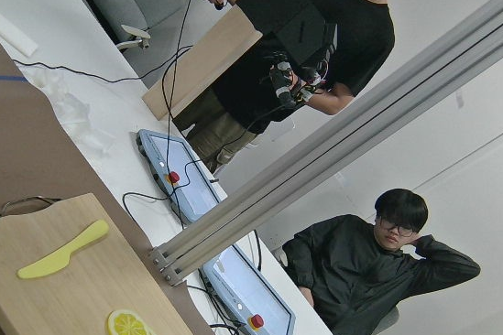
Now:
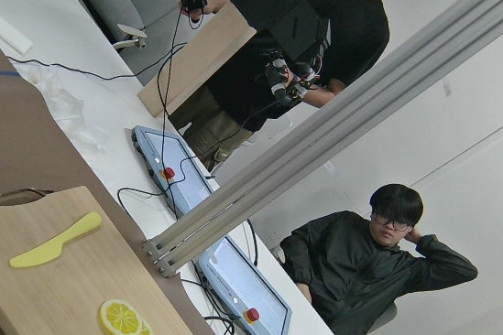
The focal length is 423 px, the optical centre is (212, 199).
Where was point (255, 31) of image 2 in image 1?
[261, 35]
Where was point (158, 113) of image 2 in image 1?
[162, 116]
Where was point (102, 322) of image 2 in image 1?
[110, 333]
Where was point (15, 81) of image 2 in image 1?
[21, 85]
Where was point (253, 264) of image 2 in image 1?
[257, 268]
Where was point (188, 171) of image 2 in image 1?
[192, 175]
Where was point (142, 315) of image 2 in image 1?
[149, 325]
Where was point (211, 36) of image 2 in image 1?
[217, 39]
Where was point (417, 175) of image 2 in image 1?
[420, 179]
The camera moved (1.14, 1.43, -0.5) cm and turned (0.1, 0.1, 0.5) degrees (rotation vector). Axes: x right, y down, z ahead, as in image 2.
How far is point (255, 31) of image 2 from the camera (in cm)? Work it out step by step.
Match in image 1: (261, 35)
Lens distortion: small
With the camera's turn undone = (261, 35) rotated by (-0.1, -0.1, -0.5) degrees = (259, 35)
Shift in x = 259 - 255 = 4 px, too small to triangulate
Depth by eye ≈ 121.2 cm
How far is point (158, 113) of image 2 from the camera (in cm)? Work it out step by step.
Match in image 1: (162, 116)
Lens distortion: small
With the camera's turn undone = (162, 116) rotated by (-0.1, -0.1, -0.5) degrees = (161, 117)
Shift in y = 117 - 113 = 4 px, too small to triangulate
Depth by eye ≈ 131.9 cm
